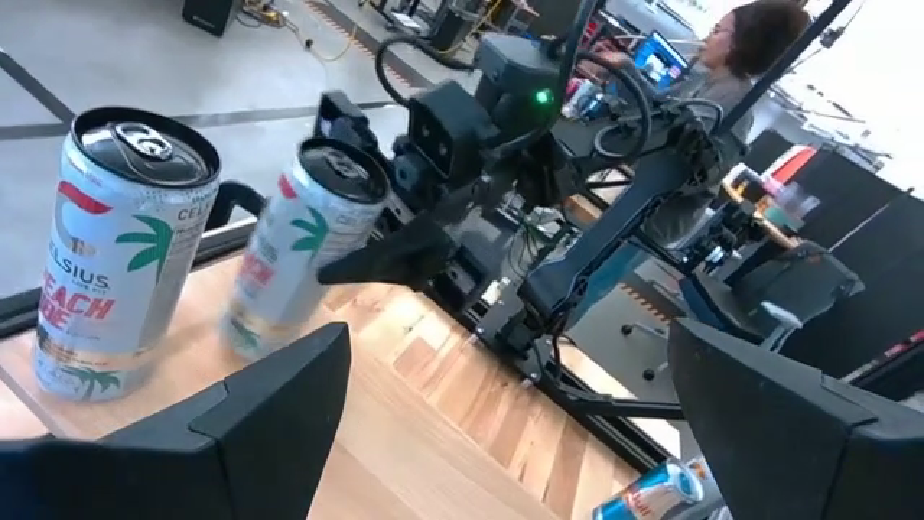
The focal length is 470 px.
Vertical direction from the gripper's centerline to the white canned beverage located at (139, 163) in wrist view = Up
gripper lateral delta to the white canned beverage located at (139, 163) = Left by 14cm
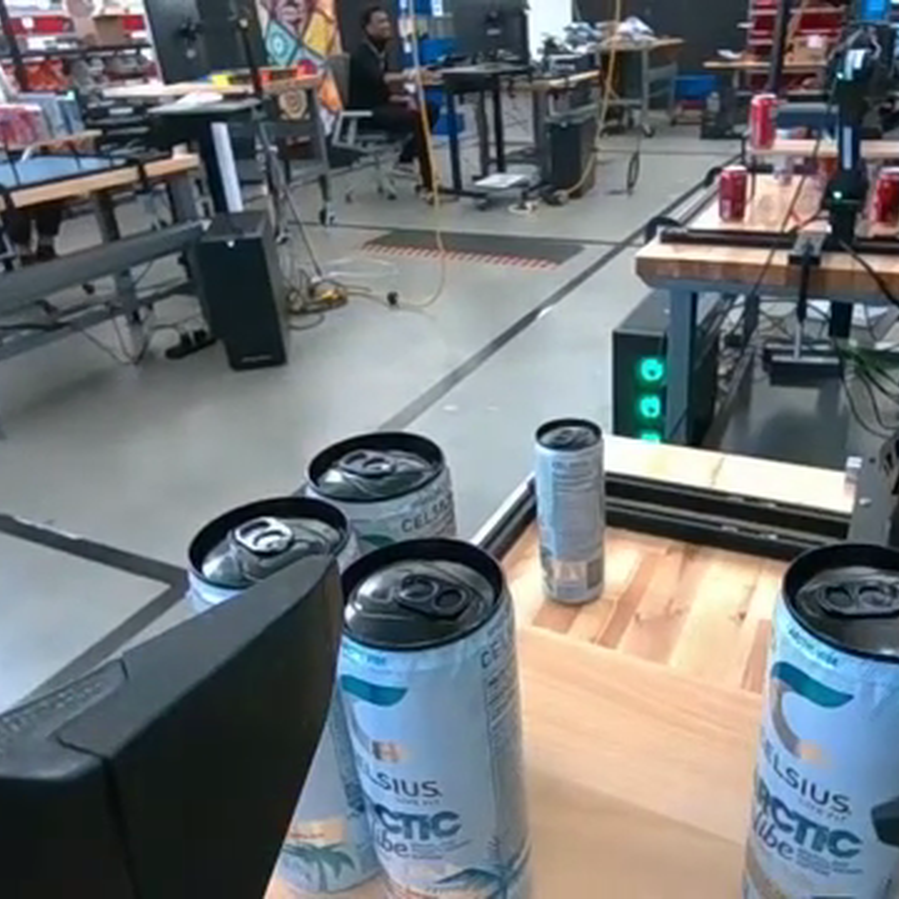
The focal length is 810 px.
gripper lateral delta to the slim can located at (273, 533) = Left by 11cm
